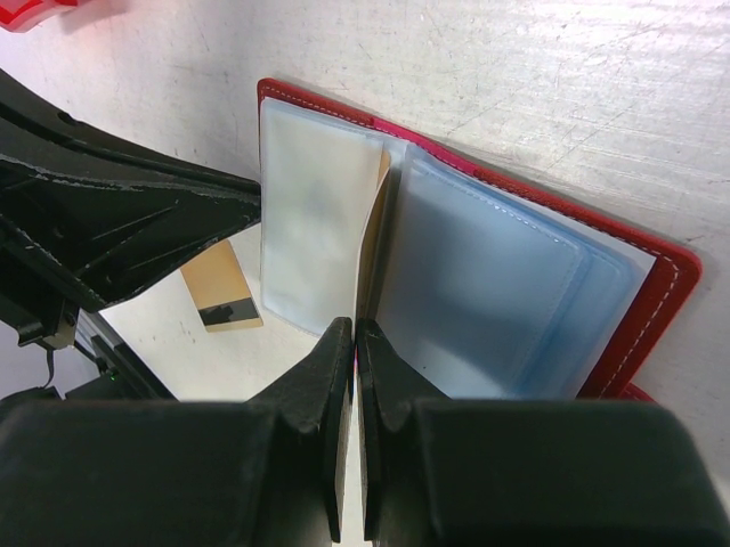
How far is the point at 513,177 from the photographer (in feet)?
0.403

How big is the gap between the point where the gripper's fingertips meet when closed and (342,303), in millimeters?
34

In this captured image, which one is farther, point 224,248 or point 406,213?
point 224,248

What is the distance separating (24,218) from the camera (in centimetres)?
15.5

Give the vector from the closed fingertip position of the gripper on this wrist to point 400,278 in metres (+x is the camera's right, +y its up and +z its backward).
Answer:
(0.016, 0.016, -0.006)

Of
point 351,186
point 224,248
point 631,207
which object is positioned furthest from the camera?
point 224,248

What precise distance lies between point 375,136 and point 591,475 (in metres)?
0.130

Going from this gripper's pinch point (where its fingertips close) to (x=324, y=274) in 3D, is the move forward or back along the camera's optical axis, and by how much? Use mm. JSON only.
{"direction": "forward", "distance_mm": 34}

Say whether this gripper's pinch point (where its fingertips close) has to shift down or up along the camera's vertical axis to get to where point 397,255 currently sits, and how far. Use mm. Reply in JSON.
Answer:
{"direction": "up", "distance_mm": 24}

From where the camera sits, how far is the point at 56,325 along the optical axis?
0.564ft

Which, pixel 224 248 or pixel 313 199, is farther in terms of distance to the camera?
pixel 224 248

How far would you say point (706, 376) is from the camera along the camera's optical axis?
0.348 ft

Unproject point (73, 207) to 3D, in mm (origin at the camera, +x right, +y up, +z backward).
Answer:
(-107, 24, -164)

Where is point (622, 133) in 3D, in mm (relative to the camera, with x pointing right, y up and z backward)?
(59, 31, -101)

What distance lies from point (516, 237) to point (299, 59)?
0.104 meters

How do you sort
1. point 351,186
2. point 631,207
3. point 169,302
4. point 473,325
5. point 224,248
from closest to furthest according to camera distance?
point 631,207 → point 473,325 → point 351,186 → point 224,248 → point 169,302

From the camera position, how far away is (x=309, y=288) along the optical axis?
193 millimetres

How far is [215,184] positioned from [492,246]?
121mm

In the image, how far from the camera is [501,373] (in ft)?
0.448

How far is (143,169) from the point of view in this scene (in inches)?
6.84

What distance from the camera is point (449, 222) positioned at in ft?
0.441

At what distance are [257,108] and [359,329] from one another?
0.112 m

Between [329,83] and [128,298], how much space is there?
0.125 m

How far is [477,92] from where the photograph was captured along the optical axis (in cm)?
12.2

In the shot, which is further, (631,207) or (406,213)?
(406,213)

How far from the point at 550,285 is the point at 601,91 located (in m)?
0.048

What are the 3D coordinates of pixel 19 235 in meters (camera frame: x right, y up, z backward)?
(-0.120, 0.013, -0.156)
